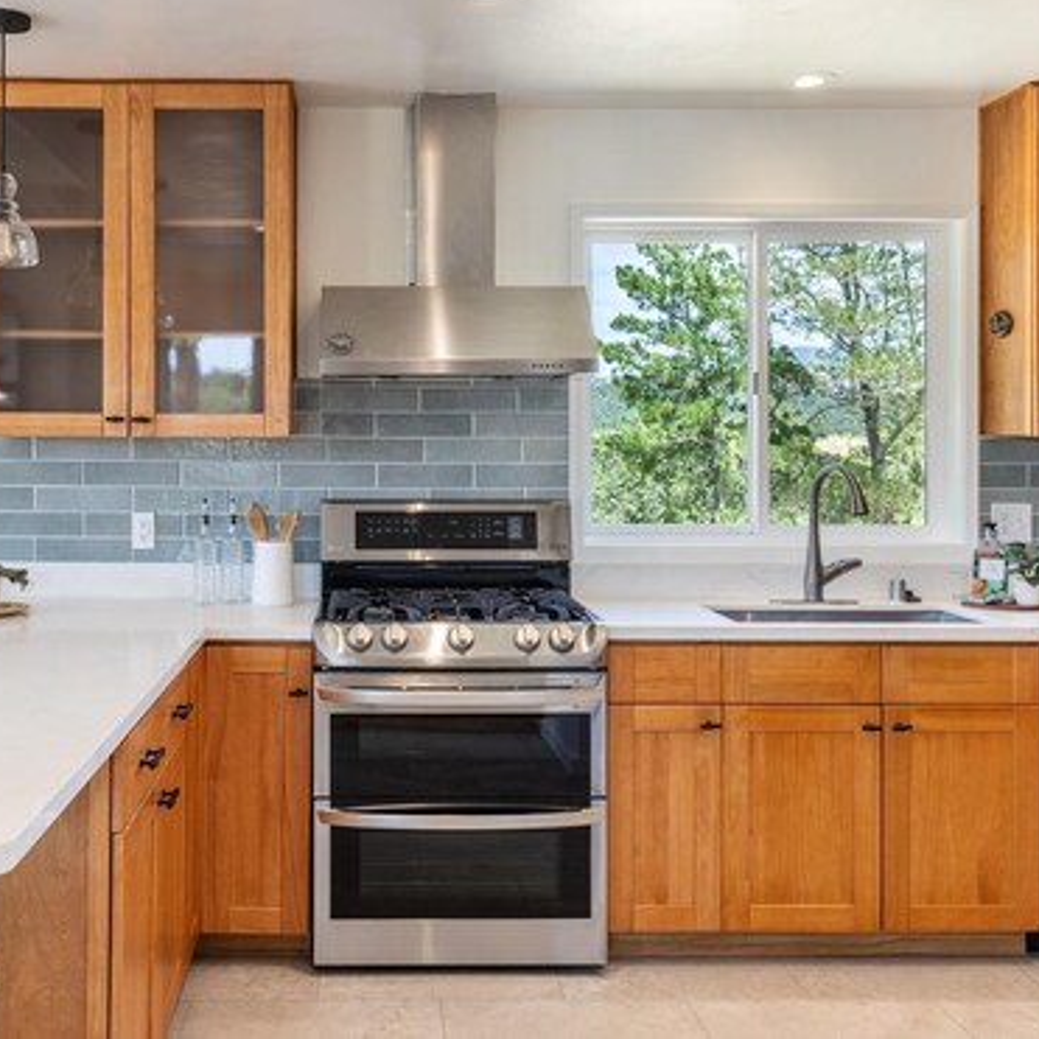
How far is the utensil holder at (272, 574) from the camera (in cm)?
330.1
